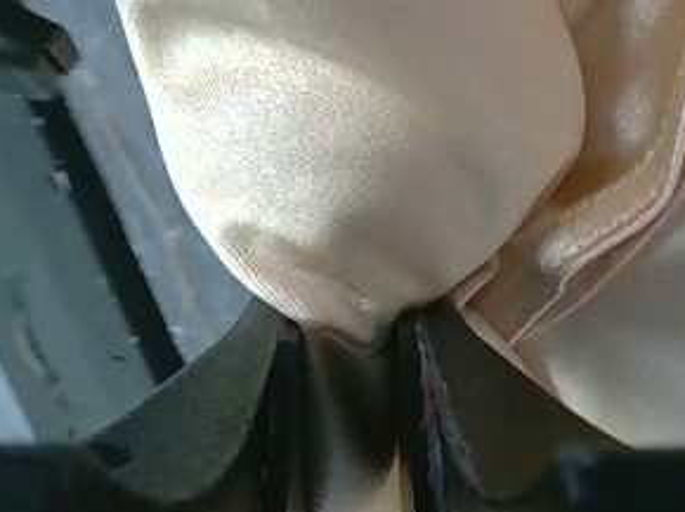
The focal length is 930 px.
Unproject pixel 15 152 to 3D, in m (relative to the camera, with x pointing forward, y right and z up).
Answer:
(0.259, -0.091, 0.029)

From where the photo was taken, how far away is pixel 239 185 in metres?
0.108

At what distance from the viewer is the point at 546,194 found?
0.367 feet

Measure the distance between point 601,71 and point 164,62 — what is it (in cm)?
5.1

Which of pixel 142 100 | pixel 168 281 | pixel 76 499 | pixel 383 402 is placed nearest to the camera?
pixel 76 499

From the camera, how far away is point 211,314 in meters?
0.222

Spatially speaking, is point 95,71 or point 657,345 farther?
point 95,71

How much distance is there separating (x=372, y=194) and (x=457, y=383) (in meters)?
0.023

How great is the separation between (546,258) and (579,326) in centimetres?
2.2

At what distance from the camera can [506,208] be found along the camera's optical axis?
10.8 centimetres

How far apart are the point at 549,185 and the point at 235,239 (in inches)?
1.49

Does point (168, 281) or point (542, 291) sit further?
point (168, 281)

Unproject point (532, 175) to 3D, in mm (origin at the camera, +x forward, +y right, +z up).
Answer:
(106, 22, 9)

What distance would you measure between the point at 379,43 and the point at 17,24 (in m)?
0.037

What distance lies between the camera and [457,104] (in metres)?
0.099

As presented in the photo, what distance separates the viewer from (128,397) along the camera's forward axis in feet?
0.918

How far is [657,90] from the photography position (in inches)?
4.12

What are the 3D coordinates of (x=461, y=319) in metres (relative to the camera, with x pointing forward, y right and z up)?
(0.115, 0.015, -0.008)

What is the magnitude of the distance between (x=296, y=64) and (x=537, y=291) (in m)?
0.048

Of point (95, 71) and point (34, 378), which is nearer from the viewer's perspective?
point (95, 71)

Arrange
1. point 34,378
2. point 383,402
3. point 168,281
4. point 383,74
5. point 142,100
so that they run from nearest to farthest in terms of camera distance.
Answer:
point 383,74 < point 383,402 < point 142,100 < point 168,281 < point 34,378

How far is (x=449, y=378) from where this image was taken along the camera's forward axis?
0.096m

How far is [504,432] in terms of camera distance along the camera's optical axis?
0.082 meters
